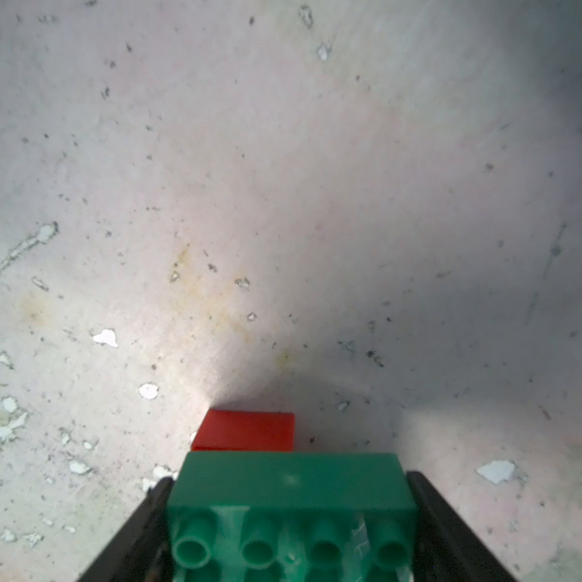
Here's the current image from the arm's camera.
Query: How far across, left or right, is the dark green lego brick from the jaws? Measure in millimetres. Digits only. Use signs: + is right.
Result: -3
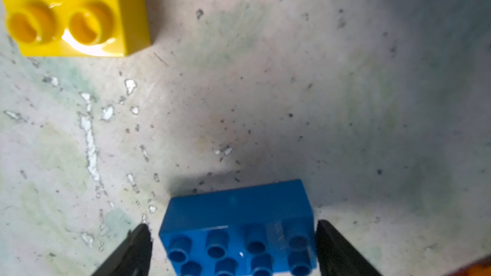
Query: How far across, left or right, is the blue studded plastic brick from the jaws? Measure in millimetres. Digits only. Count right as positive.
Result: 2
